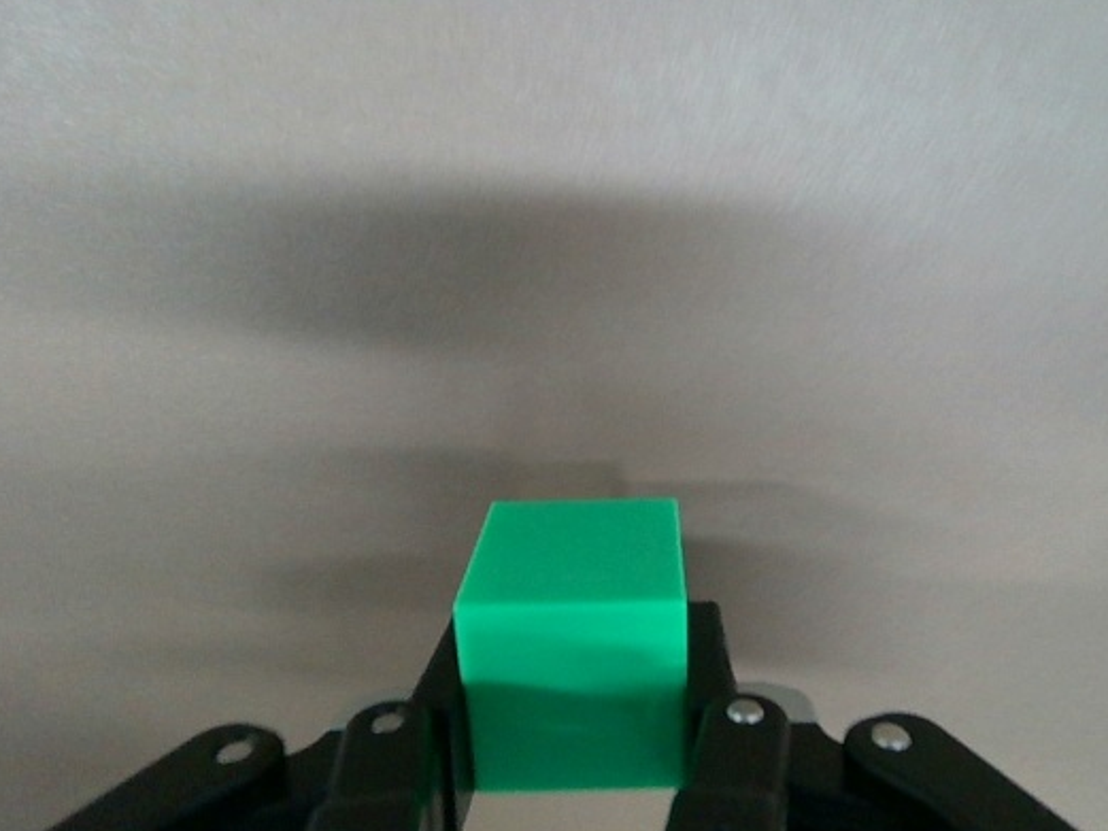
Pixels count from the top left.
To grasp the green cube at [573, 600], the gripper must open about 0.03 m.
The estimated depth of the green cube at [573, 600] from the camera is 0.12 m.
